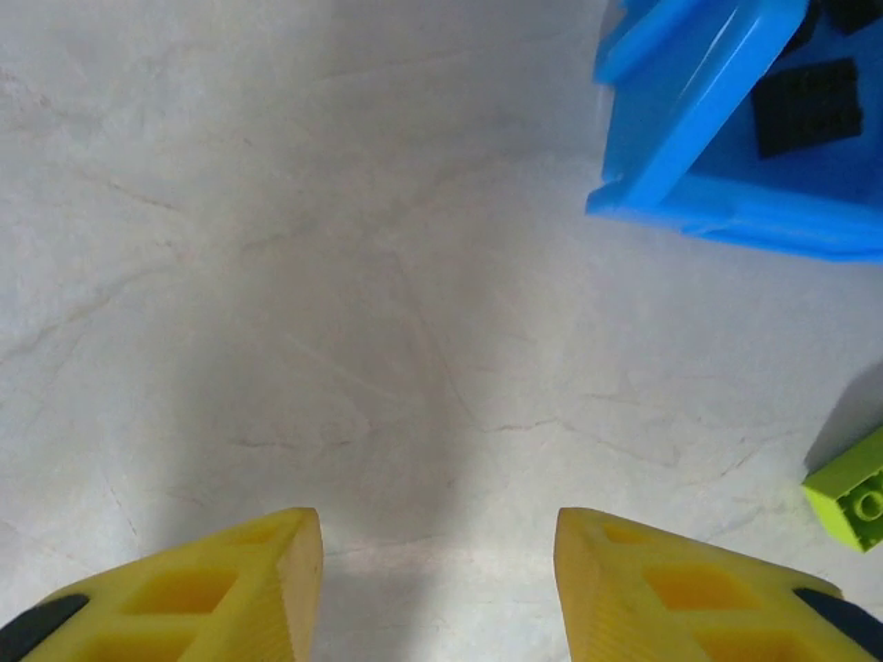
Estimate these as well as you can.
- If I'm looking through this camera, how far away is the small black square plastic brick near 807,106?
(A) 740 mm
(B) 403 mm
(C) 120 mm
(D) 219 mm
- D
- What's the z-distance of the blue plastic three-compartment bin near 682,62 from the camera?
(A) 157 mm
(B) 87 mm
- A
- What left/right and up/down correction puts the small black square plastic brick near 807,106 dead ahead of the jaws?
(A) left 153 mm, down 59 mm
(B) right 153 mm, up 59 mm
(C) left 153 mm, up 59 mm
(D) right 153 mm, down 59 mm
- B
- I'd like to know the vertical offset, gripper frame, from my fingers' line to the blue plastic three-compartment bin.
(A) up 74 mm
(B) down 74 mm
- A
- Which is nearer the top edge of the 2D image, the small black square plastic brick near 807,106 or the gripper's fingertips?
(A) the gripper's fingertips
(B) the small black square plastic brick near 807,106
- B
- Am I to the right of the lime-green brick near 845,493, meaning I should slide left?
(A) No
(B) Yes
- A
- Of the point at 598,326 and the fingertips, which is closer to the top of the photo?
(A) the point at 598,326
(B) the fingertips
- A
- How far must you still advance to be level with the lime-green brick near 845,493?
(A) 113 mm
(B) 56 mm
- A
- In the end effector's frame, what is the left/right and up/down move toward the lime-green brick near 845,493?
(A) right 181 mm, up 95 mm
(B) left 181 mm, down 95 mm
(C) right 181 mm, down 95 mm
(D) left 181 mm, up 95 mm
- C
